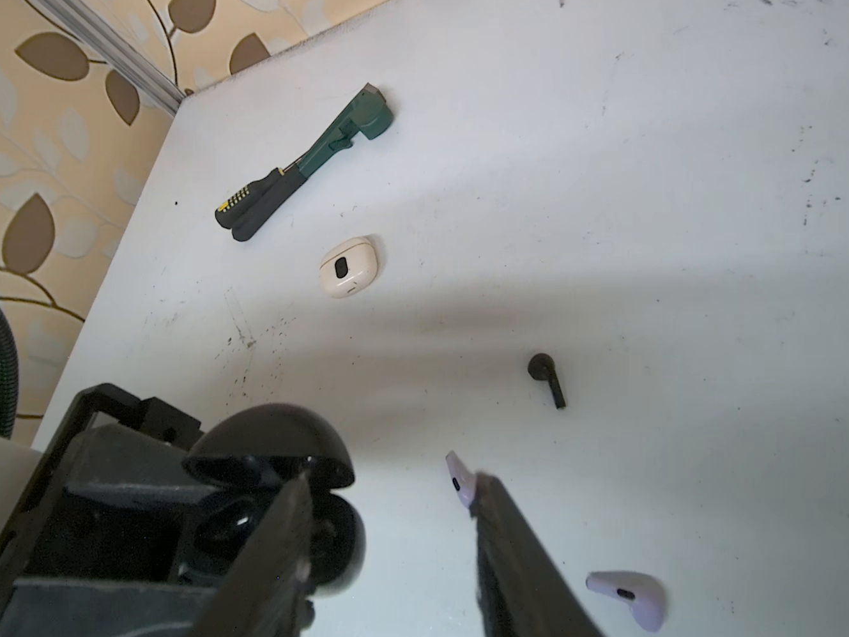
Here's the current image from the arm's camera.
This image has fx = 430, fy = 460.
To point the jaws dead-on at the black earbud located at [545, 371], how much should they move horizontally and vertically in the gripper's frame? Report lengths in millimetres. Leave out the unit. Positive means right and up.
97, -90

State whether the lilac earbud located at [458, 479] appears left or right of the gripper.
right

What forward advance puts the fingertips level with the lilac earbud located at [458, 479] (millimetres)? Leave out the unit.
114

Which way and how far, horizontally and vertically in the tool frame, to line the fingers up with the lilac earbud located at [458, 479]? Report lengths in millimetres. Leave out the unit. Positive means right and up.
43, -143

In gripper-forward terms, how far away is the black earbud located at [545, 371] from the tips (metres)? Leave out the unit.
0.143

